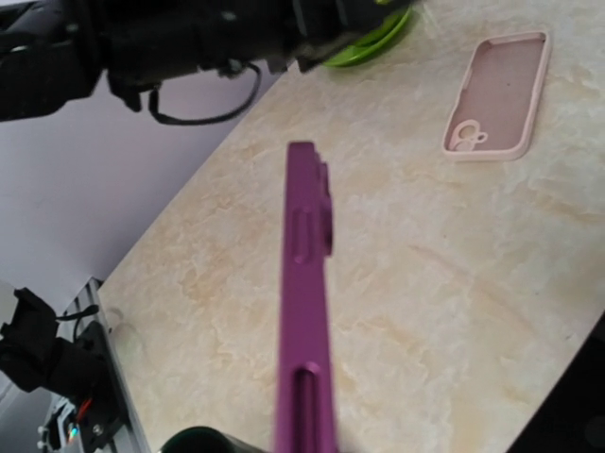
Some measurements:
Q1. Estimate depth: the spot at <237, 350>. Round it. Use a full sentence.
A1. The range from the camera to the spot at <237, 350> is 43 cm.

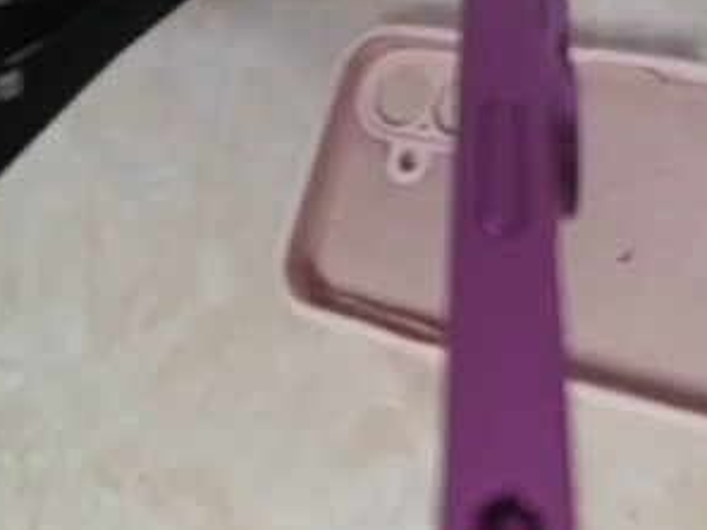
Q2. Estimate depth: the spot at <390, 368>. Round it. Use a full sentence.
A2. The range from the camera to the spot at <390, 368> is 29 cm.

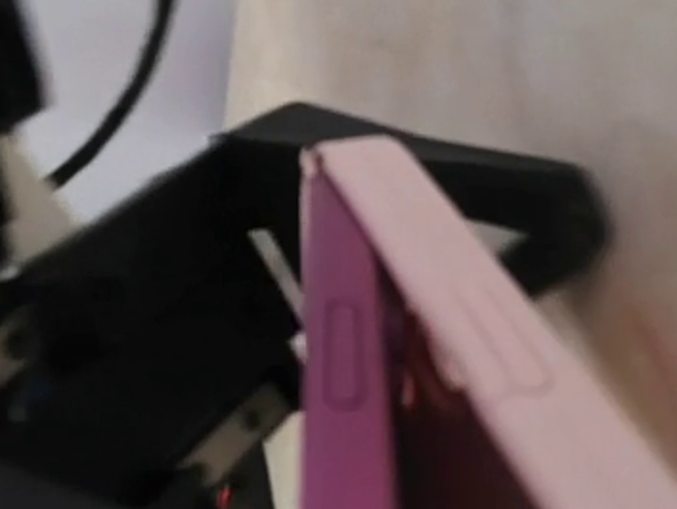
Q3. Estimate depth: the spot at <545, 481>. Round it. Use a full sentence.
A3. The range from the camera to the spot at <545, 481> is 8 cm.

